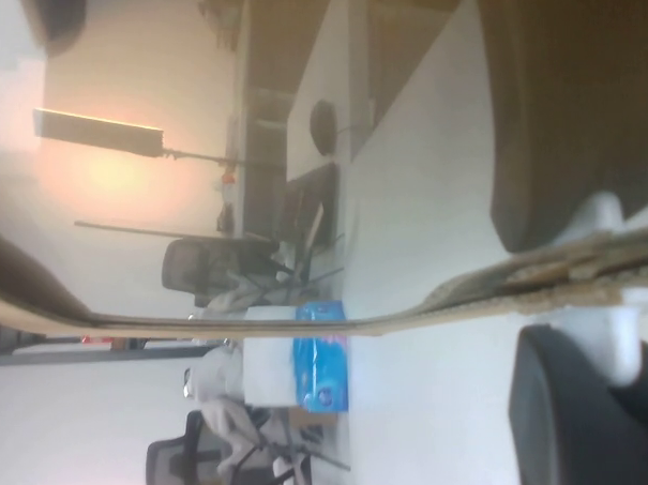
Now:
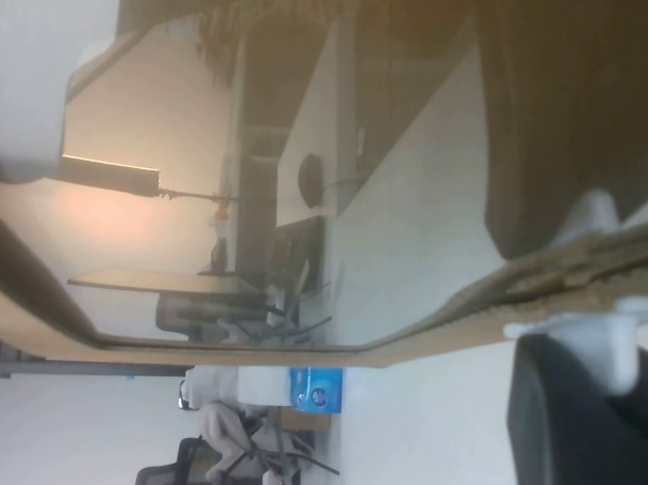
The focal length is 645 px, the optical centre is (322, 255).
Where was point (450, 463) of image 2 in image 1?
out of view
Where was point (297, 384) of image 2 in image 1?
[303, 384]
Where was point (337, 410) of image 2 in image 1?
[344, 408]
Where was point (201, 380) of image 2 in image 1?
[206, 376]
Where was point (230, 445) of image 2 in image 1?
[240, 440]
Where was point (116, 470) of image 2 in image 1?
[126, 443]
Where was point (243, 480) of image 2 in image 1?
[255, 469]
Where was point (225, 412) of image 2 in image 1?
[232, 408]
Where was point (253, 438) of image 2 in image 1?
[261, 430]
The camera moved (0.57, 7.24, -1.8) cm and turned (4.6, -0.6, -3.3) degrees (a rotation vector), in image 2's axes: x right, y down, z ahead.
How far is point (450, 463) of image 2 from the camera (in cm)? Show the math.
Same point in image 1: out of view, so can't triangulate
Estimated depth: about 56.7 cm
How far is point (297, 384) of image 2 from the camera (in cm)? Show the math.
Same point in image 1: (303, 384)
Lens distortion: small
Without the rotation = (303, 384) rotated by (-4.6, 0.6, 3.3) degrees = (300, 438)
Shift in y = 438 - 384 = 54 px
Pixels from centre = 438 - 255 = 183 px
Depth = (focal length * move down - pixels from centre * move ahead) / shift = (645 * 7.24 - 183 * (-1.8)) / 54 = (4669.8 - (-329.4)) / 54 = 4999.2 / 54 = 92.6 cm
